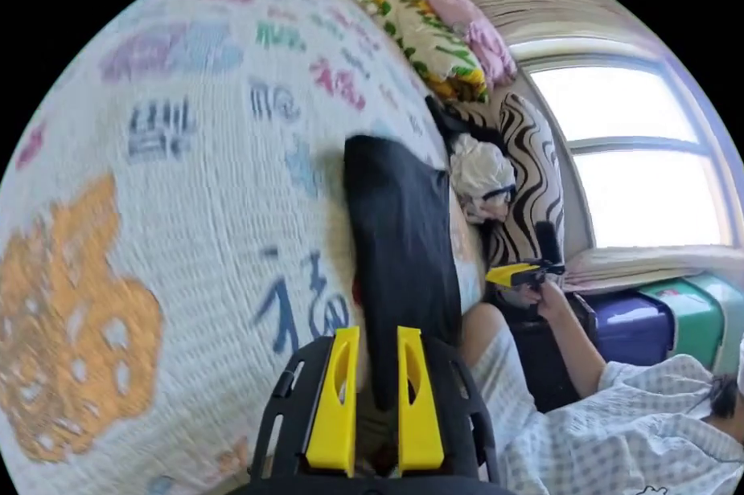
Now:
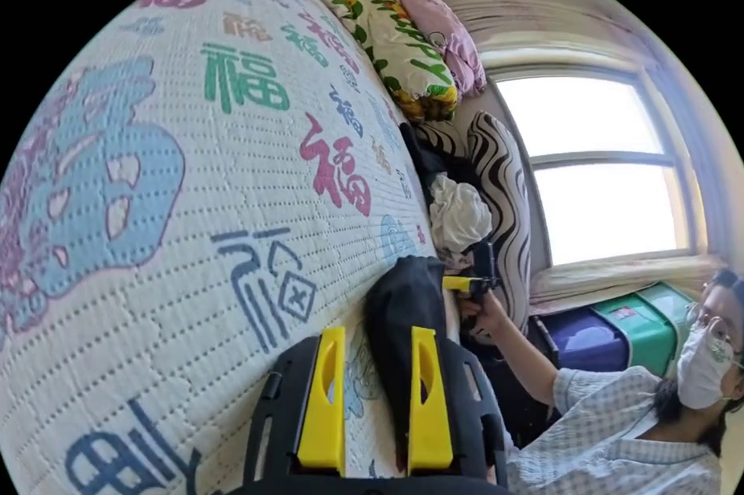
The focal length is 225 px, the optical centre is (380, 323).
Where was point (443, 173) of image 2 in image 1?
[466, 134]
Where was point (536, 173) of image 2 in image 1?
[576, 157]
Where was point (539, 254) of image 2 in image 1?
[580, 235]
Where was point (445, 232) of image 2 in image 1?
[463, 177]
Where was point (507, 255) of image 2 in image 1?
[533, 210]
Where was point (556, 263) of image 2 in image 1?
[599, 246]
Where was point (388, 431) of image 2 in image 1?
[345, 243]
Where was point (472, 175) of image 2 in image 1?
[498, 141]
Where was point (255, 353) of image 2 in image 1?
[247, 115]
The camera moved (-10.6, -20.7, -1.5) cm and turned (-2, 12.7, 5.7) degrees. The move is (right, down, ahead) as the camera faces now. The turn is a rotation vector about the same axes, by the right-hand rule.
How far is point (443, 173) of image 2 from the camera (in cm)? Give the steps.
In image 1: (466, 134)
Lens distortion: too large to triangulate
Depth by eye ≈ 61.8 cm
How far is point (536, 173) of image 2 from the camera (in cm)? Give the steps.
In image 1: (576, 157)
Lens distortion: too large to triangulate
Depth by eye ≈ 105.2 cm
